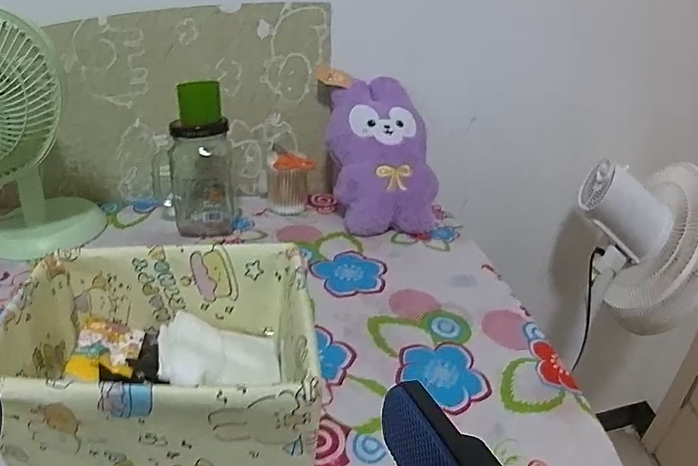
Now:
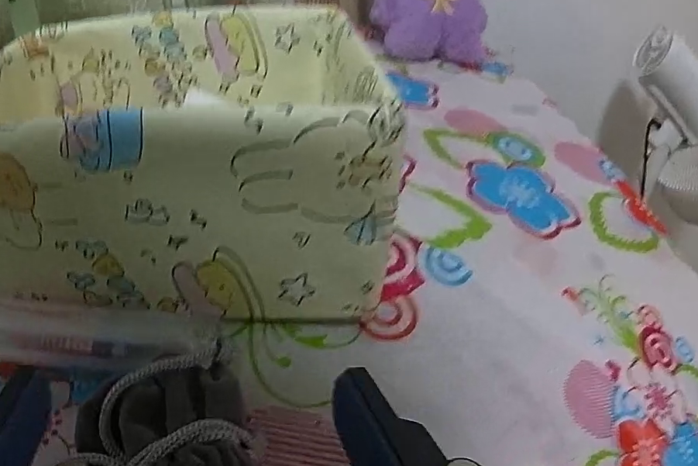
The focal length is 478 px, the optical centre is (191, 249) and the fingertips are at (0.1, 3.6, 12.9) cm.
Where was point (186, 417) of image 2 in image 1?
out of view
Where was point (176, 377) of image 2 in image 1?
out of view
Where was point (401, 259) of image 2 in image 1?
[334, 444]
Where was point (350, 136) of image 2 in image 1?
[283, 404]
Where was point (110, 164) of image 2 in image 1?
[130, 415]
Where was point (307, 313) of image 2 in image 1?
out of view
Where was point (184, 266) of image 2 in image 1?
out of view
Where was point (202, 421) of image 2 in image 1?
out of view
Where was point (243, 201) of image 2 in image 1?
[215, 435]
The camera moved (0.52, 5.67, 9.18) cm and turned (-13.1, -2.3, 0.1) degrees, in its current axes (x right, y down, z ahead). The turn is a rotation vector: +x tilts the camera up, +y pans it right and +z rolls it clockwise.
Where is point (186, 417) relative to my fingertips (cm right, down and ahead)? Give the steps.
Match in image 1: out of view, so can't triangulate
Depth by eye: about 13.4 cm
Right of the camera: about -0.1 cm
Down from the camera: about 4.9 cm
From the fingertips = (right, down, depth) - fingertips = (-0.1, 4.9, 13.4) - (0.1, 3.6, 12.9) = (-0.2, 1.3, 0.5) cm
Would closing now pinch that exact spot? maybe
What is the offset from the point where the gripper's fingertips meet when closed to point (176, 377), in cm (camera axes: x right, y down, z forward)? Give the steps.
Match in image 1: out of view, so can't triangulate
Depth by eye: about 14.5 cm
Right of the camera = (x - centre x) * depth / focal length = (176 - 191) * 14.5 / 478 = -0.5 cm
Down from the camera = (y - centre y) * depth / focal length = (377 - 249) * 14.5 / 478 = 3.9 cm
From the fingertips = (right, down, depth) - fingertips = (-0.5, 3.9, 14.5) - (0.1, 3.6, 12.9) = (-0.6, 0.3, 1.6) cm
Would closing now pinch that exact spot? maybe
